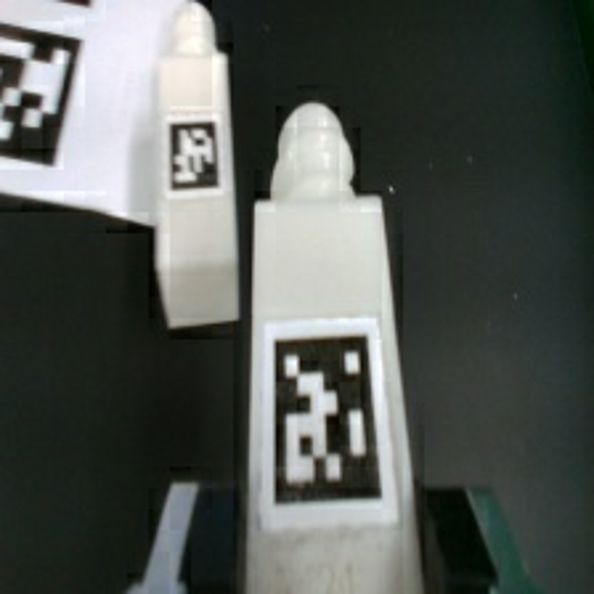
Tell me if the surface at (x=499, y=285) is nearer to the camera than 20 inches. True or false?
true
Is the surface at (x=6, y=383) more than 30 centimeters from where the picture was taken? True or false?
false
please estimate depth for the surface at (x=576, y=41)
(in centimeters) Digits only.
26.9
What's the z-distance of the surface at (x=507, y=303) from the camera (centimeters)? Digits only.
20.8
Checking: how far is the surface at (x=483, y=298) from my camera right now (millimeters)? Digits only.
207
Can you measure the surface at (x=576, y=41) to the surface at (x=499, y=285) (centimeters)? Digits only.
13.3
